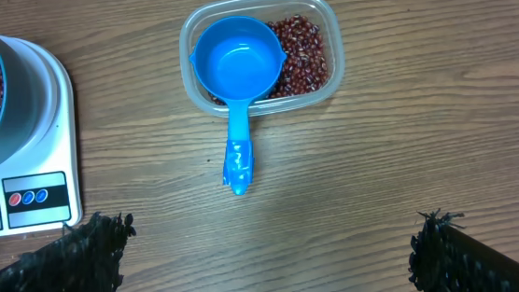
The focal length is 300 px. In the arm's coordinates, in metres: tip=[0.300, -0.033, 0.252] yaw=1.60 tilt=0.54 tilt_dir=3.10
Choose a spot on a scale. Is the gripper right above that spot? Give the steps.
Scale: pixel (28, 188)
Spot straight below the gripper: (265, 177)
Offset right in the image ≈ -0.259 m
Offset up in the image ≈ -0.012 m
Image right, in the arm's axes = (cos(yaw), sin(yaw)) = (cos(1.60), sin(1.60)) = (-0.029, 1.000)
Image up, in the arm's axes = (-sin(yaw), cos(yaw)) = (-1.000, -0.029)
Move = offset right · image right + offset up · image up = -0.259 · (-0.029, 1.000) + (-0.012) · (-1.000, -0.029) = (0.020, -0.259) m
New position = tip + move = (0.300, -0.033) + (0.020, -0.259) = (0.320, -0.292) m
Length of the move = √(0.020² + (-0.259)²) = 0.260 m
Lined up (within 0.02 m)? 0.260 ≥ 0.02, so no
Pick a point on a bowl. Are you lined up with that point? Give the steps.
Bowl: pixel (273, 6)
Spot straight below the gripper: (265, 177)
Offset right in the image ≈ 0.006 m
Offset up in the image ≈ 0.178 m
Image right, in the arm's axes = (cos(yaw), sin(yaw)) = (cos(1.60), sin(1.60)) = (-0.029, 1.000)
Image up, in the arm's axes = (-sin(yaw), cos(yaw)) = (-1.000, -0.029)
Move = offset right · image right + offset up · image up = 0.006 · (-0.029, 1.000) + 0.178 · (-1.000, -0.029) = (-0.178, 0.001) m
New position = tip + move = (0.300, -0.033) + (-0.178, 0.001) = (0.122, -0.032) m
Length of the move = √((-0.178)² + 0.001²) = 0.178 m
Lined up (within 0.02 m)? 0.178 ≥ 0.02, so no
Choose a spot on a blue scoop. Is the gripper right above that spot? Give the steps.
Blue scoop: pixel (237, 58)
Spot straight below the gripper: (265, 177)
Offset right in the image ≈ -0.032 m
Offset up in the image ≈ 0.132 m
Image right, in the arm's axes = (cos(yaw), sin(yaw)) = (cos(1.60), sin(1.60)) = (-0.029, 1.000)
Image up, in the arm's axes = (-sin(yaw), cos(yaw)) = (-1.000, -0.029)
Move = offset right · image right + offset up · image up = -0.032 · (-0.029, 1.000) + 0.132 · (-1.000, -0.029) = (-0.131, -0.036) m
New position = tip + move = (0.300, -0.033) + (-0.131, -0.036) = (0.169, -0.069) m
Length of the move = √((-0.131)² + (-0.036)²) = 0.136 m
Lined up (within 0.02 m)? 0.136 ≥ 0.02, so no
